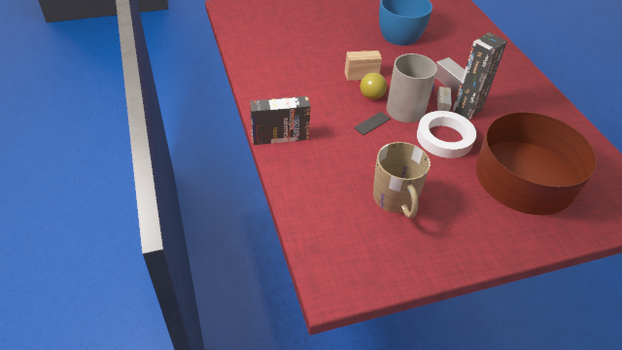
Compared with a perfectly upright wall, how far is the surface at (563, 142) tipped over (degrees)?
3
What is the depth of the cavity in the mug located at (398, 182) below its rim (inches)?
3.5
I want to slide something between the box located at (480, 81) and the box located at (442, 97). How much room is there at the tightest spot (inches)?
0.3
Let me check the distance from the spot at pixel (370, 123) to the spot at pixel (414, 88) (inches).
4.5
